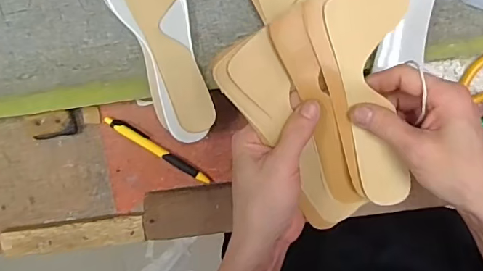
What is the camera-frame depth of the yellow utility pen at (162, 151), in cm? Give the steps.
Edges: (105, 117), (212, 183)
Real size across the view ≈ 14.2 cm
Apparent size = √((212 − 105)² + (183 − 117)²) = 126 px
Focal length ≈ 440 px
Depth = focal length × real size / apparent size = 440 × 14.2 / 126 = 49.6 cm
